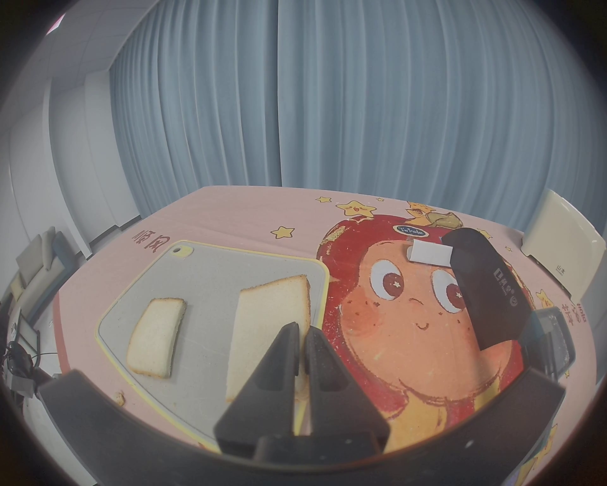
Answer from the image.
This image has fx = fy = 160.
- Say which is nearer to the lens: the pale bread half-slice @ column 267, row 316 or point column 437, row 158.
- the pale bread half-slice @ column 267, row 316
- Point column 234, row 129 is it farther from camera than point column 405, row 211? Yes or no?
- yes
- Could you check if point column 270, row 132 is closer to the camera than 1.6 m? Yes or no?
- yes
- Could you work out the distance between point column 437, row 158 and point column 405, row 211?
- about 0.584 m
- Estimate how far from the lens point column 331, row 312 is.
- about 0.144 m
